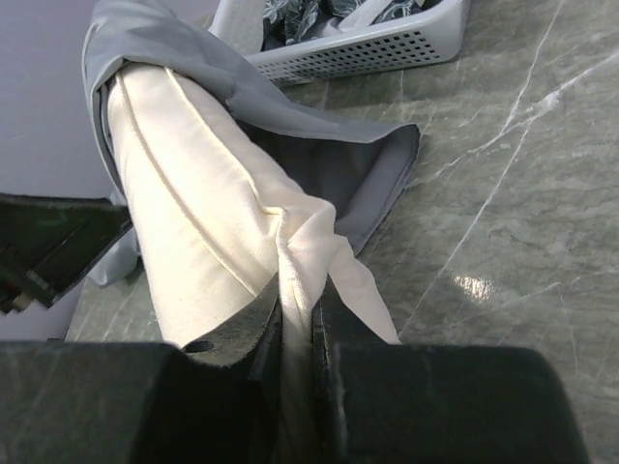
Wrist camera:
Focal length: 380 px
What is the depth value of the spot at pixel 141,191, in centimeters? approximately 18.6 cm
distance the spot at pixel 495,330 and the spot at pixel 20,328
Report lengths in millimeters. approximately 807 mm
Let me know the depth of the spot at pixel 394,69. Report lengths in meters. approximately 0.447 m
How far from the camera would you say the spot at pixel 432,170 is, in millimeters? approximately 390 mm
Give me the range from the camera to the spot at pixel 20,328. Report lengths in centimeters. approximately 70.0 cm
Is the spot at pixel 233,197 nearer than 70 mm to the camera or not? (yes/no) no
